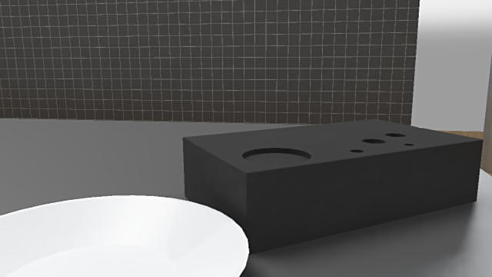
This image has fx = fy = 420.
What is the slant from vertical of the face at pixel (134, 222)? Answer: 58 degrees.
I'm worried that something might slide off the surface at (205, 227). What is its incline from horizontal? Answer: 32 degrees.
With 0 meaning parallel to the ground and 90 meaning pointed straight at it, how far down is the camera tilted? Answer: 11 degrees.
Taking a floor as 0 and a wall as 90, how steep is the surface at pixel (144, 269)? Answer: 0 degrees.
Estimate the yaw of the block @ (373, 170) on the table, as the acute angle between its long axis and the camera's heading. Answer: 64 degrees.
